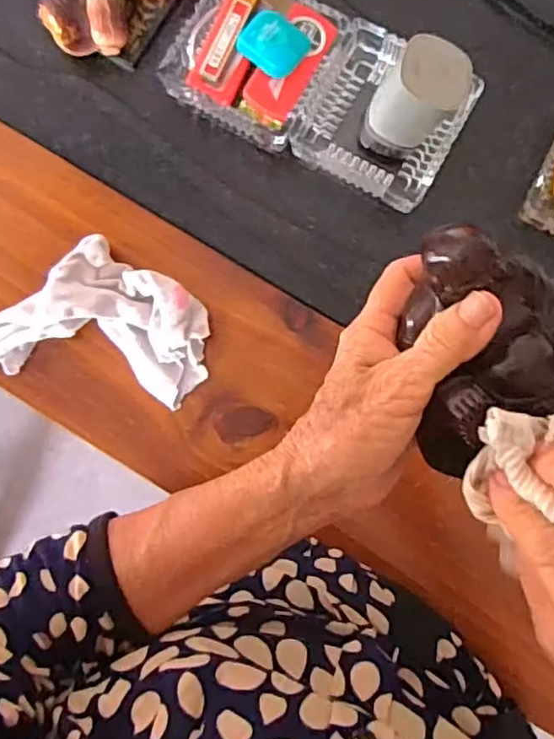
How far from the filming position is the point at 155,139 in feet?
1.812

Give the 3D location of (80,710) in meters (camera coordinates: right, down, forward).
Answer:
(-0.088, 0.152, 0.289)

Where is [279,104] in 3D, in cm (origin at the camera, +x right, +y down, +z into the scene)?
(0.2, -21.6, 51.9)

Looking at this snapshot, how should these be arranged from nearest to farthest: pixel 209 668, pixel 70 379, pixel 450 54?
pixel 209 668 < pixel 450 54 < pixel 70 379

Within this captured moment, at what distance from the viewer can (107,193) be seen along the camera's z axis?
535 mm

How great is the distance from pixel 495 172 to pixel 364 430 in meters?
0.374

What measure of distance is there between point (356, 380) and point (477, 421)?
0.175ft

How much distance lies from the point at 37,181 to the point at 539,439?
0.451 metres

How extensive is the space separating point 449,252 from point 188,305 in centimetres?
27.5

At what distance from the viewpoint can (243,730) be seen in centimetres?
26.2

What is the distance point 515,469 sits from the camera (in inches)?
10.12

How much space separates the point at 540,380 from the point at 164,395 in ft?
1.045

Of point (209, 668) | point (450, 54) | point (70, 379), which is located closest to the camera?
point (209, 668)

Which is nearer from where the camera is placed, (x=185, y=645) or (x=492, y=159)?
(x=185, y=645)

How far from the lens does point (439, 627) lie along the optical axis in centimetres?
41.7

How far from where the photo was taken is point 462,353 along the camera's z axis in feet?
0.869

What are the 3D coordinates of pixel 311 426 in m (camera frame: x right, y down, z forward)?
(0.015, 0.025, 0.282)

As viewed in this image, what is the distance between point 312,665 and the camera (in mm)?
313

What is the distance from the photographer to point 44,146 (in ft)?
1.771

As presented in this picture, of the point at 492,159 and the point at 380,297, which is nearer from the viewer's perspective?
the point at 380,297

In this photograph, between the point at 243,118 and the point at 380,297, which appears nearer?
the point at 380,297

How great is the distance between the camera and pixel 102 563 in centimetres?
29.8

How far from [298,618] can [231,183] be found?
34.5 cm
